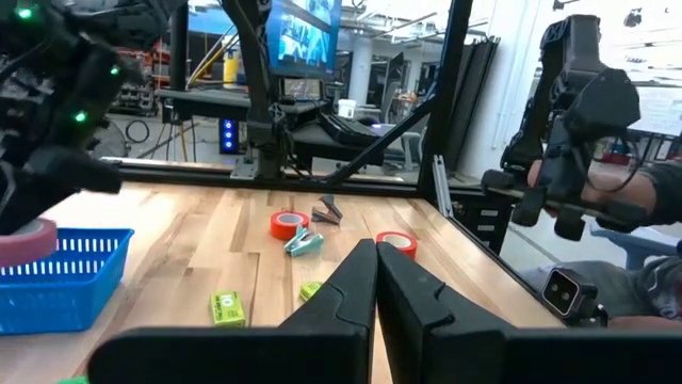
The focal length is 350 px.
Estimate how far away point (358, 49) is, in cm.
390.5
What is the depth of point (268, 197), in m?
0.68
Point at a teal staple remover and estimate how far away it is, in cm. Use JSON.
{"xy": [306, 241], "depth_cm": 52.2}
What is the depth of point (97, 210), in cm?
54.8
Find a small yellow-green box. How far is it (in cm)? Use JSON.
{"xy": [226, 303], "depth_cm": 36.1}
